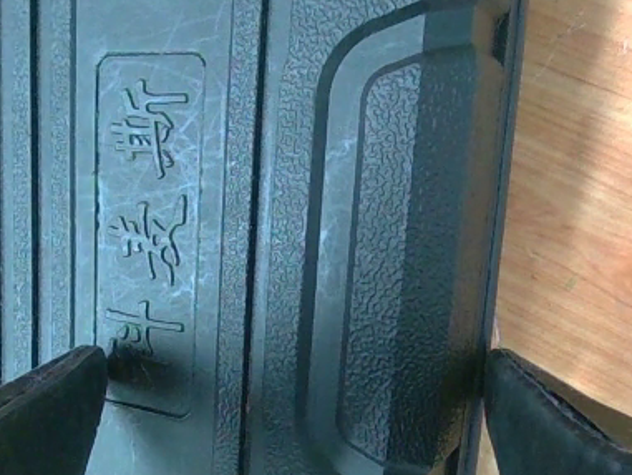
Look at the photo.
**Tell me the distance between pixel (344,193) and pixel (82,210). (Unit: cm)**
approx. 6.7 centimeters

**Please give distance of pixel (259,213) from pixel (455,226). (Unit: cm)**
approx. 4.1 centimeters

**What is the depth value of pixel (322,269)? (Unit: cm)**
approx. 12.7 centimeters

**which one closer to camera, pixel (589,294) or pixel (259,213)?**
pixel (259,213)

**Straight-line distance, pixel (589,294) to pixel (322,269)? (Unit: cm)**
approx. 8.3 centimeters

**please estimate depth for pixel (344,193)
(Unit: cm)**
approx. 12.4 centimeters

**6.2 centimeters: is pixel (82,210) farther than that from the camera?**
yep

**Tell me how far into the scene pixel (559,444) sits, measured from the camera. (Unit: cm)**
approx. 10.1 centimeters

